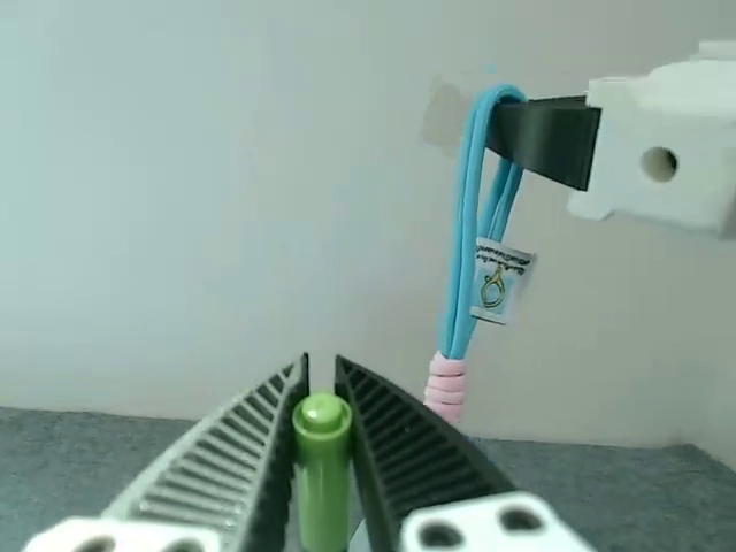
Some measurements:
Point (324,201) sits 50.8 centimetres from the camera.
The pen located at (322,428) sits 10.7 centimetres from the camera.
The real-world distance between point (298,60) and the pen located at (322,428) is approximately 42.3 centimetres.
